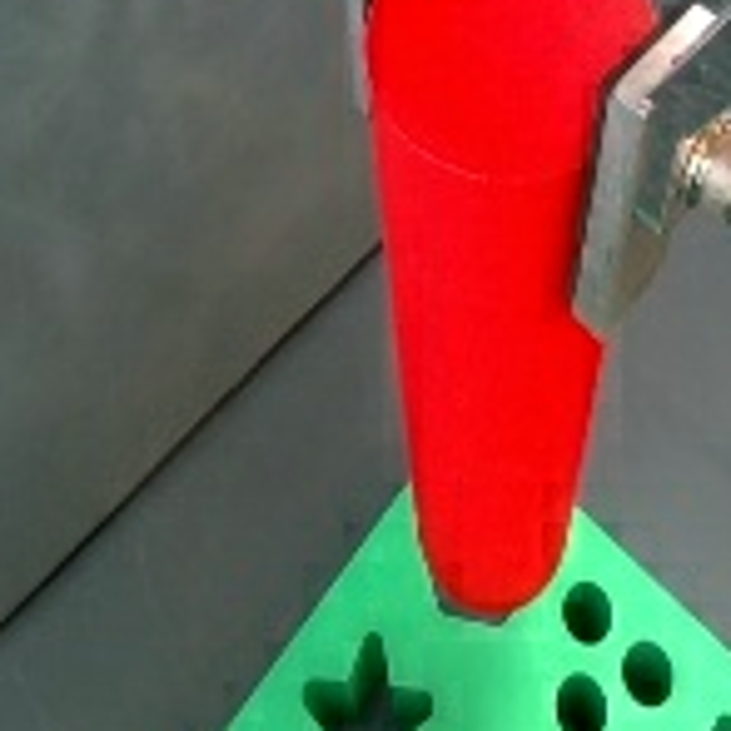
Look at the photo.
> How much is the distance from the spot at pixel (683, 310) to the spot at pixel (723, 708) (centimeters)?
20.5 centimeters
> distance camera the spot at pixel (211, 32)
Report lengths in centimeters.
44.4 centimeters
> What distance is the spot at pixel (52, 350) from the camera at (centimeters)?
42.3 centimeters
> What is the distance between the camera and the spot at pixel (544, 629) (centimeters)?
34.4 centimeters
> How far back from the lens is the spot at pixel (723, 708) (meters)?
0.321 meters
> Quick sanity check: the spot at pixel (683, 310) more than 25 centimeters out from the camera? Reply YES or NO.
YES
